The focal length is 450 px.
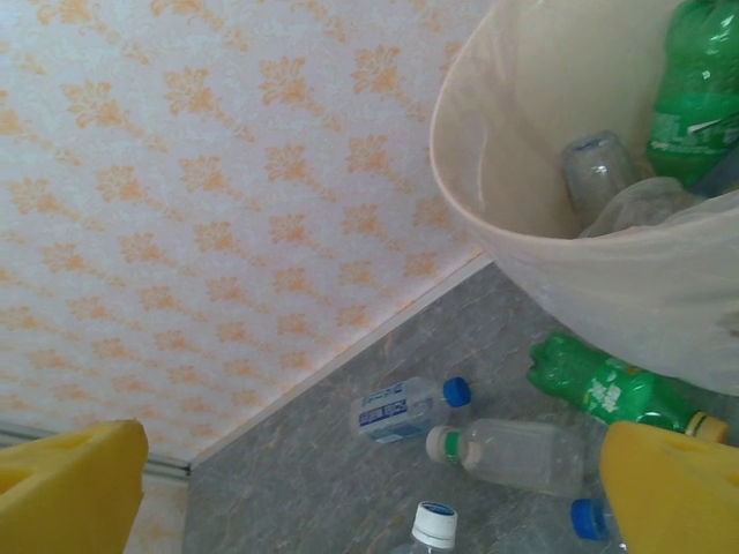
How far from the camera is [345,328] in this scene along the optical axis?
0.74 metres

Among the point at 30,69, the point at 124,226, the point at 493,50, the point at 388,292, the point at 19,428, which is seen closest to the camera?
the point at 493,50

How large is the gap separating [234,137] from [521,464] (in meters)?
0.44

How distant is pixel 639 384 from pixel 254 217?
17.60 inches

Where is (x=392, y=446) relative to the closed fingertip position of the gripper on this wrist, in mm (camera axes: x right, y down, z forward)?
(23, 192, 499)

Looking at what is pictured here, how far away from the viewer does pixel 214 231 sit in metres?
0.57

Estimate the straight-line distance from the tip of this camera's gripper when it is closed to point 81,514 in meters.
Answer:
0.05

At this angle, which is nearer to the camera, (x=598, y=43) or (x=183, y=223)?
(x=598, y=43)

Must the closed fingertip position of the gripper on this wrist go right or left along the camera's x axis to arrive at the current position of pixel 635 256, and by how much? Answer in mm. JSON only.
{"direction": "right", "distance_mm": 102}

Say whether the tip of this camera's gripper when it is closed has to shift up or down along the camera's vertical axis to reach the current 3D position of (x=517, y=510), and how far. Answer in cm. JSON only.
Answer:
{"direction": "down", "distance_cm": 20.2}

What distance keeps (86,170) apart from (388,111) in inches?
13.21

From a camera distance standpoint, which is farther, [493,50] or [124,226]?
[124,226]

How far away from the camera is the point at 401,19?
431mm

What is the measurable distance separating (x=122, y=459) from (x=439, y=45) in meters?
0.47

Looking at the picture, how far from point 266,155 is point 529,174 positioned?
0.29m

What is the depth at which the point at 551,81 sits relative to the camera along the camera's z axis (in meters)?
0.36

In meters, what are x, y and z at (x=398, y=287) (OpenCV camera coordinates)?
(0.038, 0.022, 0.690)

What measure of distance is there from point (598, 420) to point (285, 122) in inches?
16.78

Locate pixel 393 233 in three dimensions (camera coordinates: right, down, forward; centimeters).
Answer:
(2.6, -5.4, 61.5)

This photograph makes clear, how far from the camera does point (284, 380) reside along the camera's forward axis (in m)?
0.81

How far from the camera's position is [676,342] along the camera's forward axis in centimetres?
22.1

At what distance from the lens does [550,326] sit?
0.51 m

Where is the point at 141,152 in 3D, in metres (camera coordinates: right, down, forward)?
(-0.251, -0.130, 0.484)

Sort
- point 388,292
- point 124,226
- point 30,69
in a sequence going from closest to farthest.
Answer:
1. point 30,69
2. point 124,226
3. point 388,292

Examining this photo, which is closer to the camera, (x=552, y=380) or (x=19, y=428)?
(x=552, y=380)

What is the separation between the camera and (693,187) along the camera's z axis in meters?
0.33

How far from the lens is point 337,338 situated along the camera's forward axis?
29.70 inches
